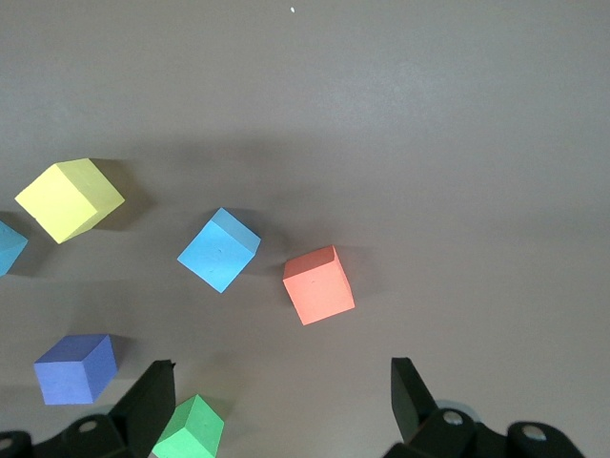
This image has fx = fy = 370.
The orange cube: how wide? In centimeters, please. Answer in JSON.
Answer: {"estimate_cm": 6.6}
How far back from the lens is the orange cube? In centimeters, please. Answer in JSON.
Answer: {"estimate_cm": 40.5}
